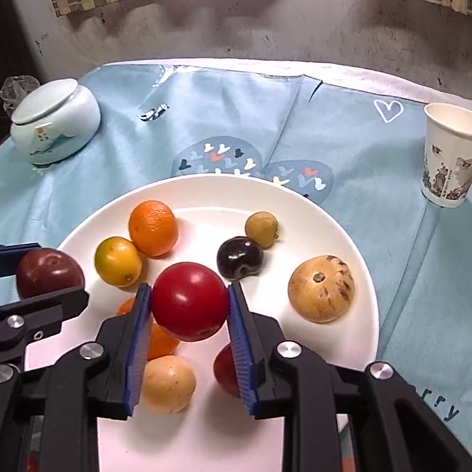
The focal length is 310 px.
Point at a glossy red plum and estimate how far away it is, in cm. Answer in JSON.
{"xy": [189, 300], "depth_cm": 10.1}
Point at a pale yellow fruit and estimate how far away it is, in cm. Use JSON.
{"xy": [168, 384], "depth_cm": 15.7}
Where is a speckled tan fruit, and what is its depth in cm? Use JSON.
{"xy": [320, 288], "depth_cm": 17.8}
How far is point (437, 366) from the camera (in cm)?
14.4
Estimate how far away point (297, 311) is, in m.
0.191
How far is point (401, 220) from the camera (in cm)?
22.7
